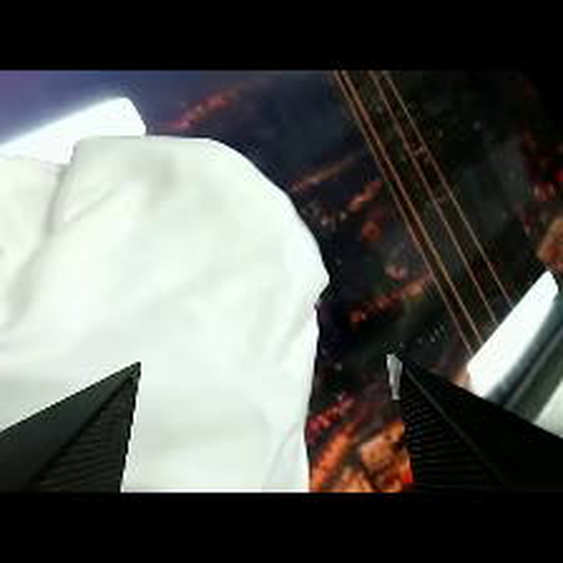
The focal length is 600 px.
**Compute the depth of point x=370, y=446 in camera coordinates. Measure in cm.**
45.4 cm

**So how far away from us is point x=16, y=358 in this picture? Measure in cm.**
30.8 cm

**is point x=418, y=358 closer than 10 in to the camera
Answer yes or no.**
no

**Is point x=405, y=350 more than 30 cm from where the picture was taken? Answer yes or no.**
yes

